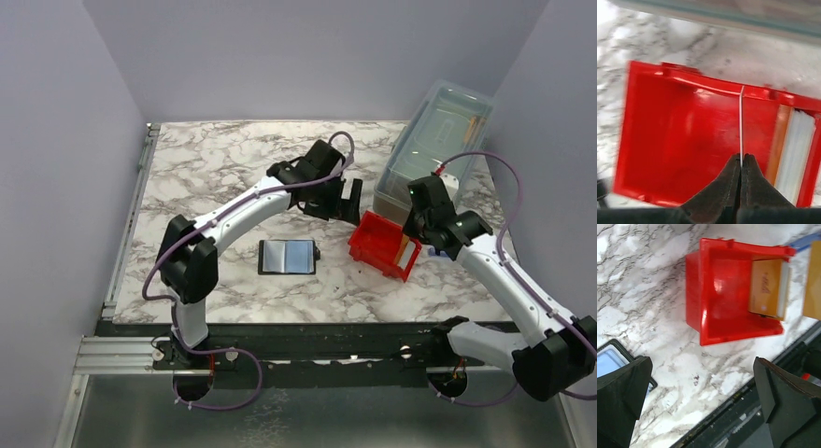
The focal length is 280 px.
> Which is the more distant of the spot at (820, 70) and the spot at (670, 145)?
The more distant is the spot at (670, 145).
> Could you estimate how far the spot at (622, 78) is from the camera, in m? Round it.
The spot at (622, 78) sits about 0.34 m away.
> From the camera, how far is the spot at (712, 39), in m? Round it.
The camera is 0.30 m from the spot at (712, 39).
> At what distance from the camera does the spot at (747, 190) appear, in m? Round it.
About 0.09 m from the camera.
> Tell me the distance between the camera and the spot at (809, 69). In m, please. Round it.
Its depth is about 0.27 m.
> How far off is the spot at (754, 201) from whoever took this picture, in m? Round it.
About 0.08 m.
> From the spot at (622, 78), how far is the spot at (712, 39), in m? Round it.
About 0.12 m.
